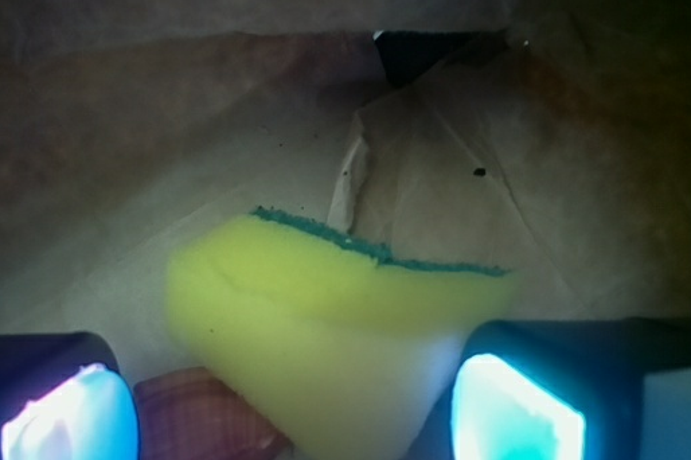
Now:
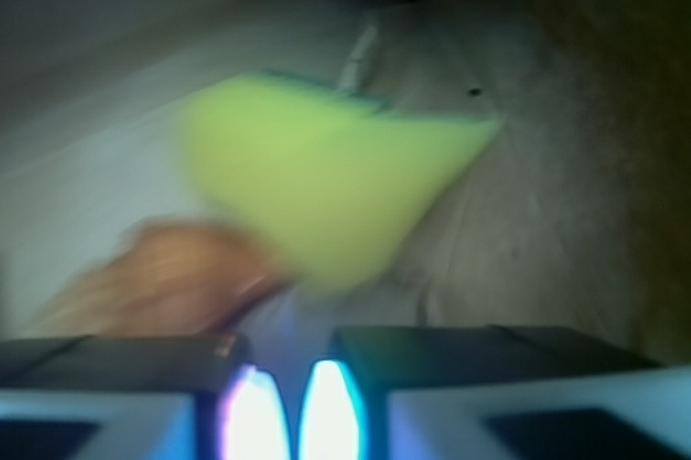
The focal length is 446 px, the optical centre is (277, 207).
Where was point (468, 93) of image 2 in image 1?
[472, 174]
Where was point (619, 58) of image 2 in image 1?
[630, 126]
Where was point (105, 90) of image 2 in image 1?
[94, 227]
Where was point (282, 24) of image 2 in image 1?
[267, 131]
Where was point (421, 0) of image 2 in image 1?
[408, 85]
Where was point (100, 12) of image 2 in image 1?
[78, 153]
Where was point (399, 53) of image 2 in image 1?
[393, 143]
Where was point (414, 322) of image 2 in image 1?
hidden
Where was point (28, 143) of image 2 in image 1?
[23, 291]
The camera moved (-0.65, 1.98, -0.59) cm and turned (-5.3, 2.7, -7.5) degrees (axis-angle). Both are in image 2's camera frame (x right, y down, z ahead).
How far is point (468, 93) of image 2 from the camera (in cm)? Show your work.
In image 1: (472, 174)
Lens distortion: small
Corrected for the turn = (472, 174) rotated by (5.3, -2.7, 7.5) degrees = (454, 158)
Disparity in y = 158 - 93 = 65 px
Pixels from centre = 158 - 207 = -49 px
Depth = (focal length · move down - pixels from centre · move ahead) / disparity = (446 · 1.98 - (-49) · (-0.59)) / 65 = (883.08 - 28.91) / 65 = 854.17 / 65 = 13.1 cm
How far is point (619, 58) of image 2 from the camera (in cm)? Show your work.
In image 1: (630, 126)
Lens distortion: too large to triangulate
Depth by eye ≈ 10.2 cm
